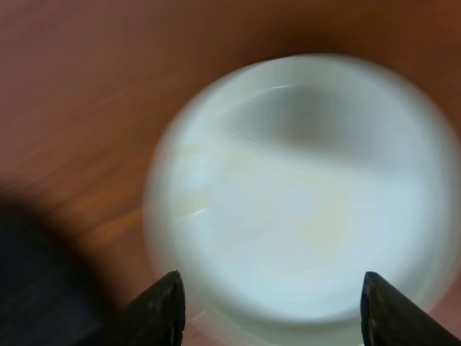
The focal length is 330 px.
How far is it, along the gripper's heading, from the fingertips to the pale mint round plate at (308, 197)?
Around 12.4 cm forward.
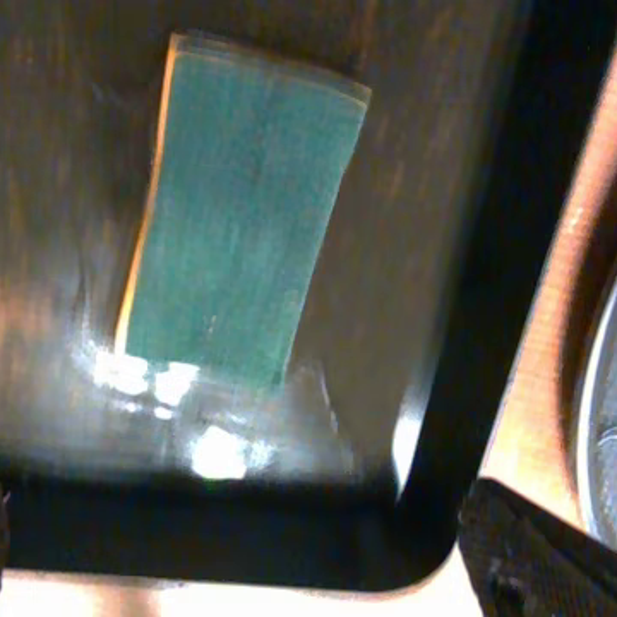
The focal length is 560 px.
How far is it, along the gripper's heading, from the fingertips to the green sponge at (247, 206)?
Around 7.8 cm forward.
